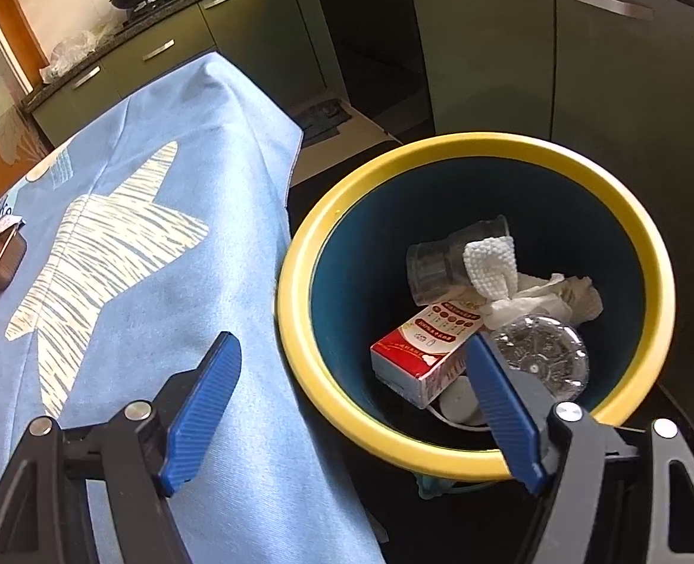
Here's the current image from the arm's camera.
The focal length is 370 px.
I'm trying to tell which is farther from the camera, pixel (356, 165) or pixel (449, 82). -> pixel (356, 165)
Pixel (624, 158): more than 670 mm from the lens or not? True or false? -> false
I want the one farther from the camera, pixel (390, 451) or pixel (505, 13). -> pixel (505, 13)
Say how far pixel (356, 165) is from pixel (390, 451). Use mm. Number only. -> 1239
